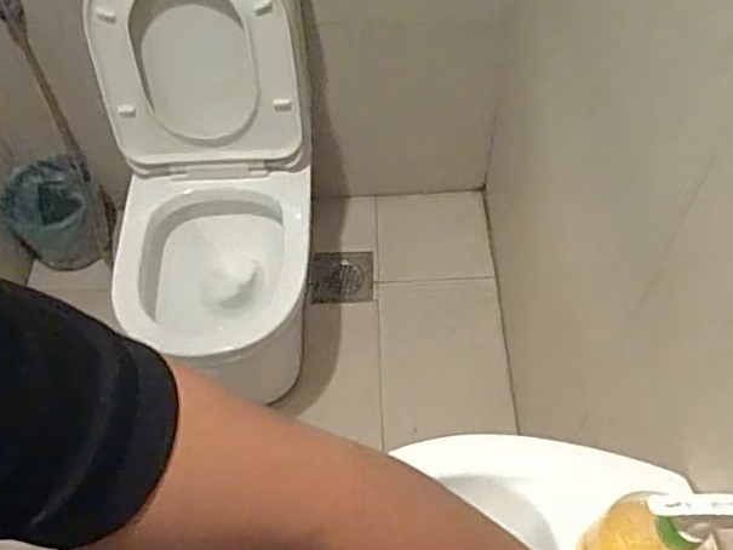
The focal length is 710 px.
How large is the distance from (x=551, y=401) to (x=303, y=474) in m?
1.422

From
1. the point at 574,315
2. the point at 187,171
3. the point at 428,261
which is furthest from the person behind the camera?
the point at 428,261

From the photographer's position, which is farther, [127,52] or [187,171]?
[187,171]

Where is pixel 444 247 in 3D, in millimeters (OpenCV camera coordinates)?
(206, -73, 1904)

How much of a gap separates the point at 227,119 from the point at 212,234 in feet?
0.900

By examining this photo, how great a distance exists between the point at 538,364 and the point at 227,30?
1.019 m

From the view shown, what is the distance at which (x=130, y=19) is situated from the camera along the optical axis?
1.296 meters

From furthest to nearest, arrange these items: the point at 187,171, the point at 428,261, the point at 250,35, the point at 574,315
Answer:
1. the point at 428,261
2. the point at 574,315
3. the point at 187,171
4. the point at 250,35

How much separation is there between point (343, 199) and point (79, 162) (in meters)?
0.712

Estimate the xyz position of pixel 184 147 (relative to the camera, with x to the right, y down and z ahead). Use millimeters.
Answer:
(-370, -260, 1440)

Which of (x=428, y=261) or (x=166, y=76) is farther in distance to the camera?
(x=428, y=261)

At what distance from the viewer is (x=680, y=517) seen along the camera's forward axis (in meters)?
0.496

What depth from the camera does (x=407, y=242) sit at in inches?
76.79

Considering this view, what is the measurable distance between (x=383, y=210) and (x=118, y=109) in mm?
837

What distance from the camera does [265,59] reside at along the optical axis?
1.329m

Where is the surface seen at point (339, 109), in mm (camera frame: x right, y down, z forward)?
(-69, -430, 1852)

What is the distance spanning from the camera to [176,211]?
151.8 centimetres

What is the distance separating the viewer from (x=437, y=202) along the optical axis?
197.8 centimetres

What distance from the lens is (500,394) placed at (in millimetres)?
1730

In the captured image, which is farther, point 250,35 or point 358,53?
point 358,53

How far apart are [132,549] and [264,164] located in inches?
48.98

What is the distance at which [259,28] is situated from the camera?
1.284m

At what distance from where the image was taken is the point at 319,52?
1.668m
